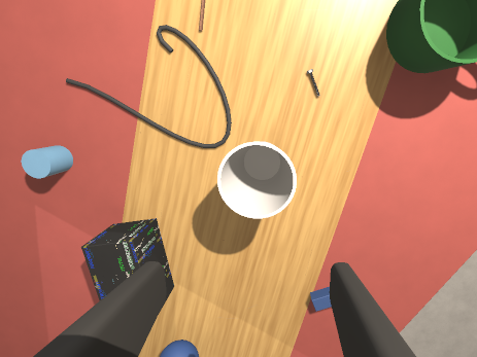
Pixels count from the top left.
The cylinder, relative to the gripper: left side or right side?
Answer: Left
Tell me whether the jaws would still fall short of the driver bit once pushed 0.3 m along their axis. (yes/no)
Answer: No
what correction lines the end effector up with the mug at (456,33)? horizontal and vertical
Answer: 0.201 m to the right, 0.139 m up
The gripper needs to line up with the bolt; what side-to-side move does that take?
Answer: 0.054 m to the right
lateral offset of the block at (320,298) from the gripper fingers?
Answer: 0.071 m to the right
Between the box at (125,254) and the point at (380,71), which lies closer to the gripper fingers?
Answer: The box at (125,254)
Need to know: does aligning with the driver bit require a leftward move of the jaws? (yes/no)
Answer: Yes
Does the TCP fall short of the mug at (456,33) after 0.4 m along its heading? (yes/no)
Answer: No
